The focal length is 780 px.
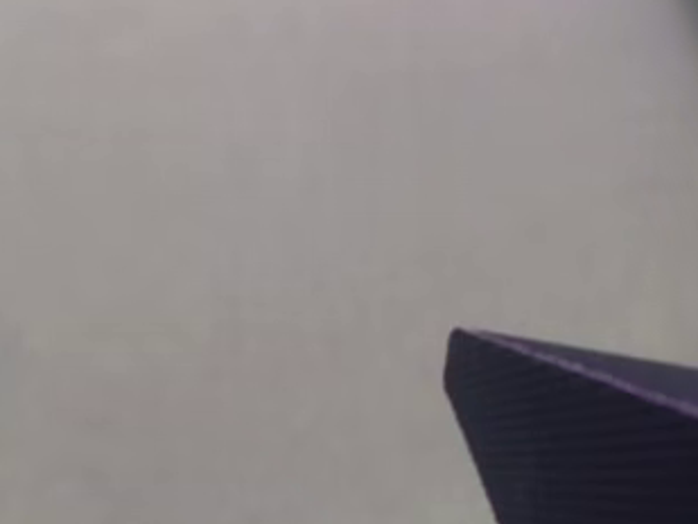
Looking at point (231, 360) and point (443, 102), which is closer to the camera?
point (231, 360)

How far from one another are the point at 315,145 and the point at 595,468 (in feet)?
0.881

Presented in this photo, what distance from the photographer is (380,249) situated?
353mm

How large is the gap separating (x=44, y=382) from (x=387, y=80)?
0.208m

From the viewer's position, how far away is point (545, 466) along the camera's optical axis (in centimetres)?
8.9

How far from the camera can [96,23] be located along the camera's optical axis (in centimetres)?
27.7

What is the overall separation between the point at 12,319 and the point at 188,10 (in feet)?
0.471

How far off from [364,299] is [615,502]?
0.270 meters

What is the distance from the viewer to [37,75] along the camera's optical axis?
0.863 feet

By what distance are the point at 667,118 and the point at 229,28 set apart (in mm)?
346

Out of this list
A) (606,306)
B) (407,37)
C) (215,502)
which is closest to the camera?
(215,502)

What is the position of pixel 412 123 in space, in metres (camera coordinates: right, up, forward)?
(0.031, 0.066, 0.370)

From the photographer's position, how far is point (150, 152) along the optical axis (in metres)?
0.289

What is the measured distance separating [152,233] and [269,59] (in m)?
0.093

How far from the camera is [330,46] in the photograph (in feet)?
1.127

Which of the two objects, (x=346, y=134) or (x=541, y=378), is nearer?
(x=541, y=378)

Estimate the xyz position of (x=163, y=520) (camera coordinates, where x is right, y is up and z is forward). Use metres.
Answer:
(-0.067, -0.101, 0.283)

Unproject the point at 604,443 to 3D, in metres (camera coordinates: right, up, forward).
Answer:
(0.027, -0.020, 0.078)

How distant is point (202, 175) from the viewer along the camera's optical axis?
0.302 m

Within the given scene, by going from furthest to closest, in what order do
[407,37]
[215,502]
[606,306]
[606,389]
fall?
[606,306]
[407,37]
[215,502]
[606,389]

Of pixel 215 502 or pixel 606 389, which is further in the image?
pixel 215 502

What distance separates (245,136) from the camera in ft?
1.032

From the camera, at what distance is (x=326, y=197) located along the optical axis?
33.7 centimetres
